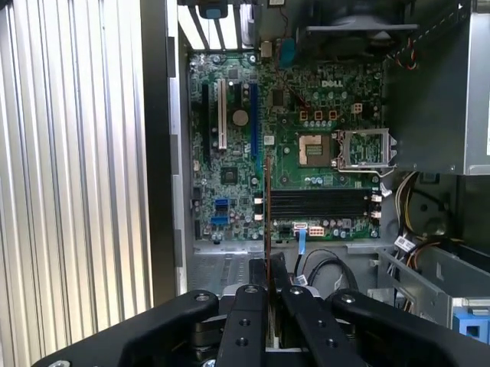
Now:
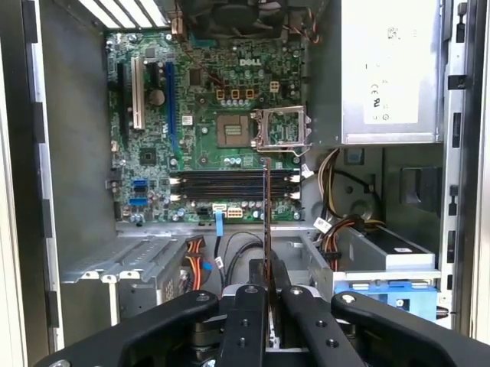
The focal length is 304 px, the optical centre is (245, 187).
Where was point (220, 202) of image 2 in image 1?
[300, 220]
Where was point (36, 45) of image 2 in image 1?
[174, 79]
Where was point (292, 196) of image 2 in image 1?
[373, 214]
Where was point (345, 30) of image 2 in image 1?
[472, 66]
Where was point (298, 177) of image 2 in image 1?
[380, 196]
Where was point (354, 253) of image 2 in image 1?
[444, 273]
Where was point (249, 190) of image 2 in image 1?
[330, 209]
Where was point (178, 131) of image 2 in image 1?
[259, 150]
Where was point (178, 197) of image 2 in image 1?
[261, 216]
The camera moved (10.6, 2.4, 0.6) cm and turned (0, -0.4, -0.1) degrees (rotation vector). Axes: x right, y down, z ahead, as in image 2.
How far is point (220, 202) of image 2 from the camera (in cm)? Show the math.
Match in image 1: (300, 220)
Lens distortion: small
Without the rotation = (300, 220) rotated by (0, 0.4, 0.1) degrees = (302, 220)
Parallax in x = 302 - 220 = 82 px
Pixels from centre = 302 - 245 = 57 px
Depth = (focal length * move right - pixels from centre * move ahead) / parallax = (304 * 10.6 - 57 * 0.6) / 82 = (3222.4 - 34.2) / 82 = 3188.2 / 82 = 38.9 cm
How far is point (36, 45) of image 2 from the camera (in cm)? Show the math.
Match in image 1: (174, 79)
Lens distortion: small
Without the rotation = (174, 79) rotated by (0, 0.4, 0.1) degrees = (176, 79)
Parallax in x = 176 - 36 = 140 px
Pixels from centre = 176 - 245 = -69 px
Depth = (focal length * move right - pixels from centre * move ahead) / parallax = (304 * 10.6 - (-69) * 0.6) / 140 = (3222.4 - (-41.4)) / 140 = 3263.8 / 140 = 23.3 cm
